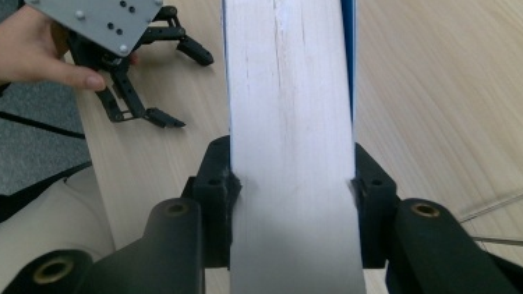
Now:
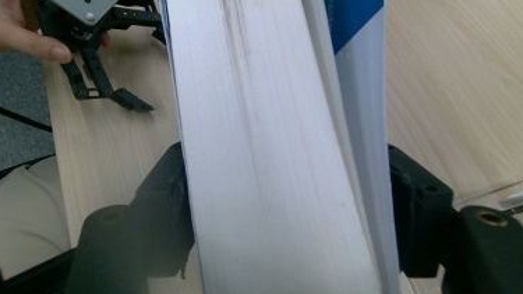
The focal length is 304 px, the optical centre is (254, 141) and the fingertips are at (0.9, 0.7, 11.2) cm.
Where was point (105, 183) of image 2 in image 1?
[143, 195]
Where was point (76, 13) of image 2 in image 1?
[109, 47]
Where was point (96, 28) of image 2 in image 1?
[128, 56]
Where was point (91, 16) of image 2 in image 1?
[124, 48]
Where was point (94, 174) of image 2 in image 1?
[132, 190]
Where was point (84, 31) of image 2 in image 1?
[115, 57]
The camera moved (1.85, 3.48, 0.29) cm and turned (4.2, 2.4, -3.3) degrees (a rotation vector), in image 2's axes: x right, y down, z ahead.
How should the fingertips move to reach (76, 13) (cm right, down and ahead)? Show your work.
Same point in image 1: (109, 47)
Lens distortion: small
Corrected for the turn = (109, 47) rotated by (-4.2, -2.4, 3.3) degrees = (101, 61)
Disparity in y = 61 − 13 = 48 px
Pixels from centre = 61 − 141 = -80 px
Depth = (focal length × move down − pixels from centre × move ahead) ÷ disparity = (304 × 3.48 − (-80) × 0.29) ÷ 48 = (1057.92 − (-23.2)) ÷ 48 = 1081.12 ÷ 48 = 22.5 cm
Right of the camera ≈ -13.4 cm
Down from the camera ≈ -9.6 cm
From the fingertips = (right, down, depth) − fingertips = (-13.4, -9.6, 22.5) − (0.9, 0.7, 11.2) = (-14.3, -10.3, 11.3) cm
Would closing now pinch that exact spot? no
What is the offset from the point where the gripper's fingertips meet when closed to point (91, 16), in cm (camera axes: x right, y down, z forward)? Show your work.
Same point in image 1: (124, 48)
Lens distortion: small
Corrected for the turn = (124, 48) rotated by (-4.2, -2.4, 3.3) degrees = (116, 63)
Disparity in y = 63 − 16 = 47 px
Pixels from centre = 63 − 141 = -78 px
Depth = (focal length × move down − pixels from centre × move ahead) ÷ disparity = (304 × 3.48 − (-78) × 0.29) ÷ 47 = (1057.92 − (-22.62)) ÷ 47 = 1080.54 ÷ 47 = 23.0 cm
Right of the camera ≈ -12.5 cm
Down from the camera ≈ -9.6 cm
From the fingertips = (right, down, depth) − fingertips = (-12.5, -9.6, 23.0) − (0.9, 0.7, 11.2) = (-13.4, -10.3, 11.8) cm
Would closing now pinch that exact spot? no
